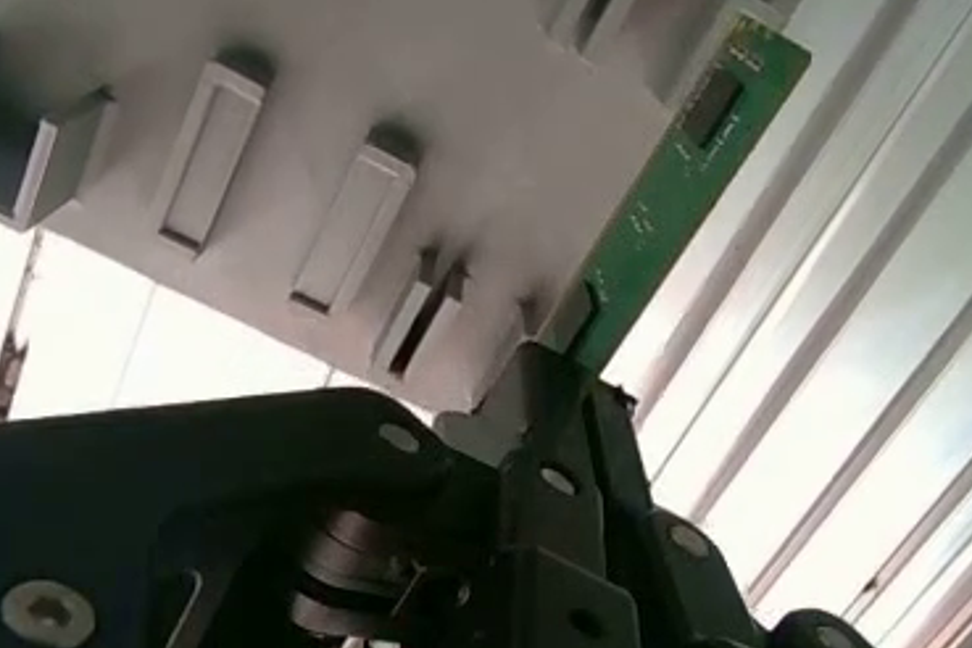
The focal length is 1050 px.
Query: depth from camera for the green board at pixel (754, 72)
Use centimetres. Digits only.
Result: 15.3
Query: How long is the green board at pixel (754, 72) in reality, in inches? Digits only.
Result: 2.2
